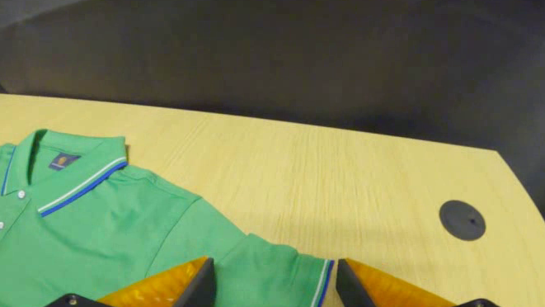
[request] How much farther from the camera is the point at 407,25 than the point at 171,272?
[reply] About 92 millimeters.
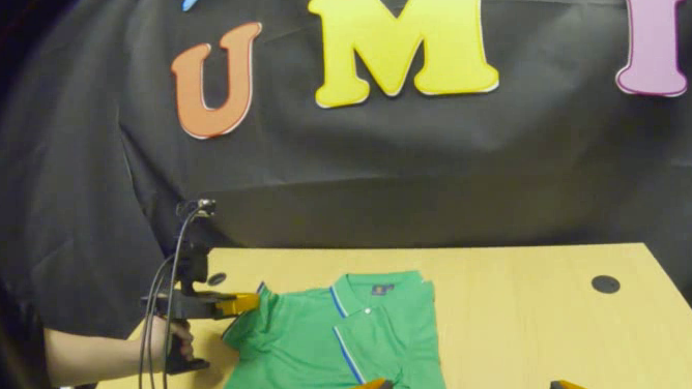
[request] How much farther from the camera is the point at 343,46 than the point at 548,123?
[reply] About 99 millimeters.
